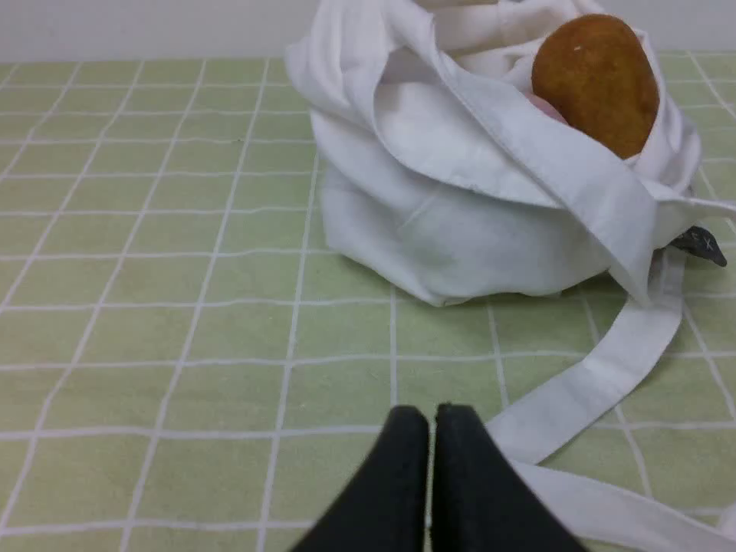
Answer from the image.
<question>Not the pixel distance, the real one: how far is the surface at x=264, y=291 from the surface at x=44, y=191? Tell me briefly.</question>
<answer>As the crow flies, the surface at x=264, y=291 to the surface at x=44, y=191 is 16cm.</answer>
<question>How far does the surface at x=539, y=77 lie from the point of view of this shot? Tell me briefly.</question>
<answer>The depth of the surface at x=539, y=77 is 30cm.</answer>
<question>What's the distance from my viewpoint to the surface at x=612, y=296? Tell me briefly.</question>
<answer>The surface at x=612, y=296 sits 34cm from the camera.</answer>
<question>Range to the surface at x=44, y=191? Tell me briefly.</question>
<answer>Measured from the camera, the surface at x=44, y=191 is 42cm away.</answer>
